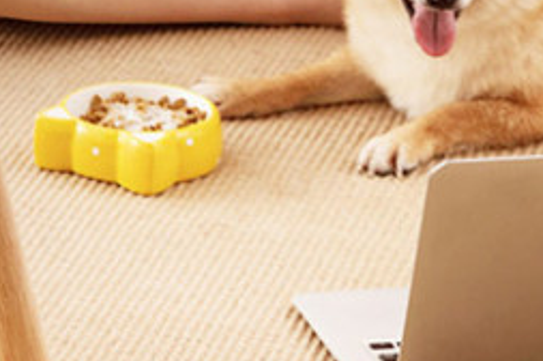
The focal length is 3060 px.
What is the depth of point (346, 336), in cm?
228.6
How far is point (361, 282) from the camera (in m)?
2.39
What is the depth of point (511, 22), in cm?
259.2
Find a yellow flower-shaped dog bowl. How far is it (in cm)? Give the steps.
Position in the image: (131, 136)
Endpoints: (35, 134), (219, 136)
Apparent size = sqrt((219 - 35)^2 + (136 - 134)^2) = 184 px
Physical size: about 15.5 cm
Distance from the camera = focal length * physical size / apparent size = 3060 * 15.5 / 184 = 257.8 cm
